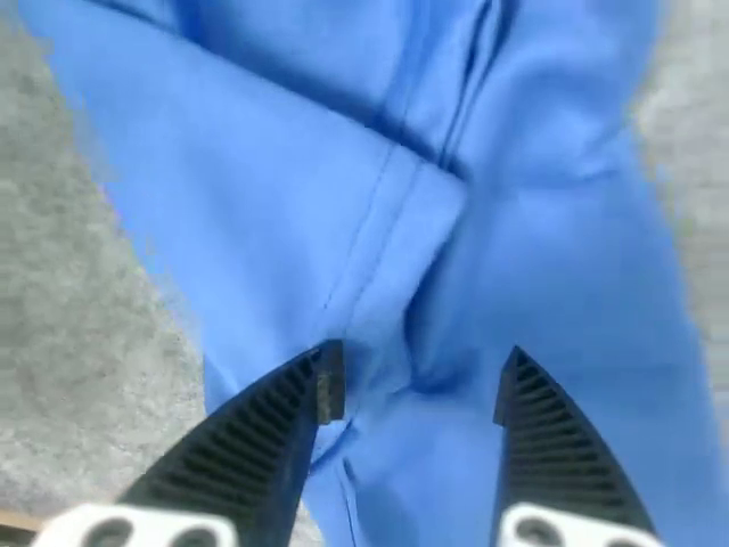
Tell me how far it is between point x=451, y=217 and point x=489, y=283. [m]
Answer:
About 0.025 m.
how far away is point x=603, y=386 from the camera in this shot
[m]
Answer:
About 0.150 m.
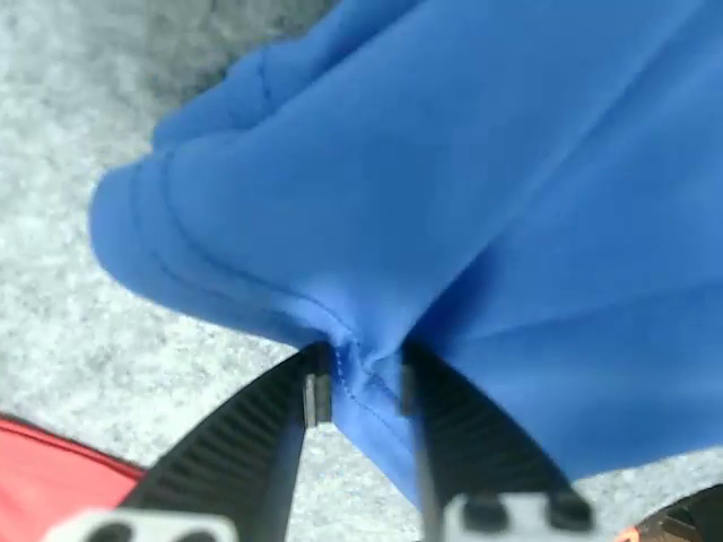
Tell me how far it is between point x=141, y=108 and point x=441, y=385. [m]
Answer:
About 0.081 m.
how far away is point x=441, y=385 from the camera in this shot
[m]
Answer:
About 0.109 m.
